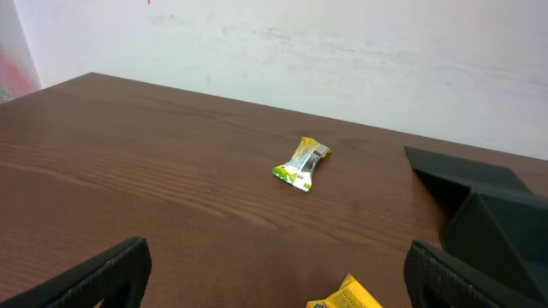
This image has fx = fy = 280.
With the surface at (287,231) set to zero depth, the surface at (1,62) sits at 366 millimetres.
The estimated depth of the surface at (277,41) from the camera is 569 millimetres.
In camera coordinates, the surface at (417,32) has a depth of 522 millimetres.
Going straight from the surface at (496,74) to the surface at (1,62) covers 1130 millimetres.
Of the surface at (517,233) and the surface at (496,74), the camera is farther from the surface at (496,74).
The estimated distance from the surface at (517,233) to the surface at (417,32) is 384 millimetres.
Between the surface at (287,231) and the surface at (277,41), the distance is 404 millimetres.
